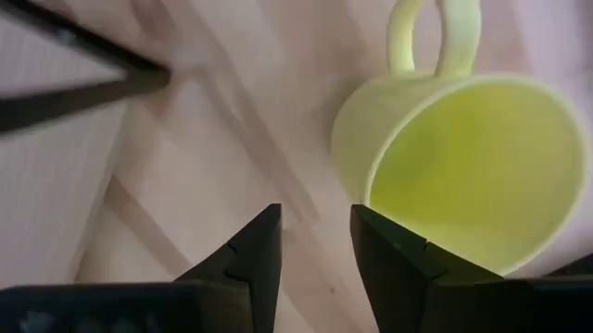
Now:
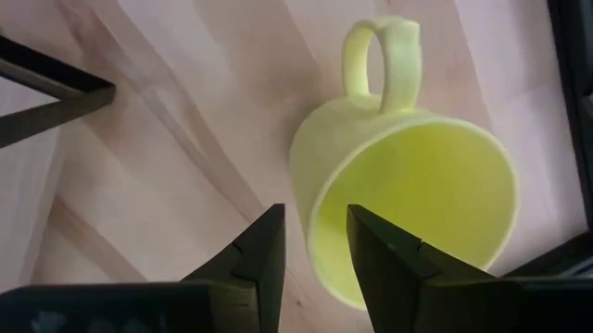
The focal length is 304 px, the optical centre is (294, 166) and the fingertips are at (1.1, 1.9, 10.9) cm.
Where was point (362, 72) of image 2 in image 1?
[408, 46]
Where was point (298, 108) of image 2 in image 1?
[341, 89]
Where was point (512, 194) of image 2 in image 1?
[578, 162]
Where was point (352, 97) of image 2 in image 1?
[397, 73]
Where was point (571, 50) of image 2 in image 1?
out of view
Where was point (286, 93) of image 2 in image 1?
[330, 73]
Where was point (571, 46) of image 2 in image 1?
out of view
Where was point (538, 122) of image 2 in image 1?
out of view
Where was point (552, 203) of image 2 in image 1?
out of view
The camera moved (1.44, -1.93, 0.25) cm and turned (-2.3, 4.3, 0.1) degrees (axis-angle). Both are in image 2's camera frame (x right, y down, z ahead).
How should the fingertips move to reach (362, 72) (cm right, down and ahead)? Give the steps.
Same point in image 1: (408, 46)
Lens distortion: small
Corrected for the turn = (408, 46) rotated by (2.3, -4.3, -0.1) degrees = (384, 35)
Parallax in y = 35 - 72 = -37 px
Pixels from centre = 35 - 166 = -131 px
Depth = (focal length · move down - pixels from centre · move ahead) / parallax = (304 · (-1.93) - (-131) · 0.25) / (-37) = (-586.72 - (-32.75)) / (-37) = -553.97 / (-37) = 15.0 cm
Right of the camera = (x - centre x) · depth / focal length = (362 - 294) · 15.0 / 304 = 3.4 cm
Down from the camera = (y - centre y) · depth / focal length = (72 - 166) · 15.0 / 304 = -4.6 cm
Offset = (right, down, depth) - fingertips = (3.4, -4.6, 15.0) - (1.1, 1.9, 10.9) = (2.3, -6.5, 4.1) cm
Between the fingers? no
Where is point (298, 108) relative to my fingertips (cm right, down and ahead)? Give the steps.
Same point in image 1: (341, 89)
Lens distortion: small
Corrected for the turn = (341, 89) rotated by (2.3, -4.3, -0.1) degrees = (318, 77)
Parallax in y = 77 - 108 = -31 px
Pixels from centre = 77 - 166 = -89 px
Depth = (focal length · move down - pixels from centre · move ahead) / parallax = (304 · (-1.93) - (-89) · 0.25) / (-31) = (-586.72 - (-22.25)) / (-31) = -564.47 / (-31) = 18.2 cm
Right of the camera = (x - centre x) · depth / focal length = (298 - 294) · 18.2 / 304 = 0.2 cm
Down from the camera = (y - centre y) · depth / focal length = (108 - 166) · 18.2 / 304 = -3.5 cm
Offset = (right, down, depth) - fingertips = (0.2, -3.5, 18.2) - (1.1, 1.9, 10.9) = (-0.9, -5.4, 7.3) cm
Between the fingers? no
